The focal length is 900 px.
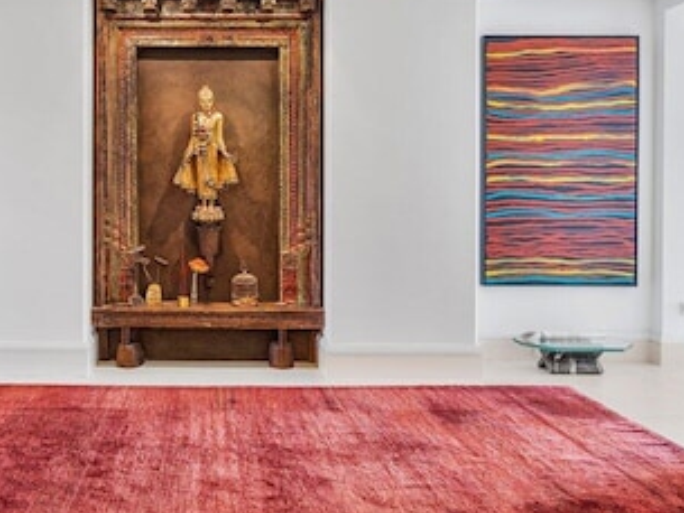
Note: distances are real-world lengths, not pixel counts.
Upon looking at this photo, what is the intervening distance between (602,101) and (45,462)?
453 centimetres

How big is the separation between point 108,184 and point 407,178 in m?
1.91

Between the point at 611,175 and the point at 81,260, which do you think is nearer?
the point at 81,260

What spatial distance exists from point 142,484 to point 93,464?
1.11 feet

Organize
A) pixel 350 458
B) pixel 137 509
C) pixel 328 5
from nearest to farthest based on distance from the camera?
pixel 137 509
pixel 350 458
pixel 328 5

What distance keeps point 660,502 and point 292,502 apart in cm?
136

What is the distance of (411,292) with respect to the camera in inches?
228

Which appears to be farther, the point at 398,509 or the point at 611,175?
the point at 611,175

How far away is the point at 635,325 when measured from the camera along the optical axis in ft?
21.8

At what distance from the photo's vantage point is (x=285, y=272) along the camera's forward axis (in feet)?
19.4

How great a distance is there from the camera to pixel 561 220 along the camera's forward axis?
21.4ft

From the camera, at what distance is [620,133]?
257 inches

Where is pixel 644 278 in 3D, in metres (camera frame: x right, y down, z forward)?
(2.06, 0.14, 6.63)

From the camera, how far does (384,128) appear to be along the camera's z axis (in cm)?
570

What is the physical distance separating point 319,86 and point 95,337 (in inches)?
85.8

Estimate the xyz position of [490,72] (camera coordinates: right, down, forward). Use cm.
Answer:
(101, -128, 639)

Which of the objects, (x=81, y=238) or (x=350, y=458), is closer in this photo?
(x=350, y=458)

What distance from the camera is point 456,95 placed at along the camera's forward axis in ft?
18.8

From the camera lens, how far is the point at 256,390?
5.16 metres

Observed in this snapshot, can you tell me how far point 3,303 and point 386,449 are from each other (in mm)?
2625

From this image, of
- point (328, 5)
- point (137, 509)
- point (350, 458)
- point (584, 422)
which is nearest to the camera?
point (137, 509)

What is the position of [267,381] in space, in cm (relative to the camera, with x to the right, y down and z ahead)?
(-45, 75, 545)

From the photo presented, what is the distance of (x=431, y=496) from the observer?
11.6 feet
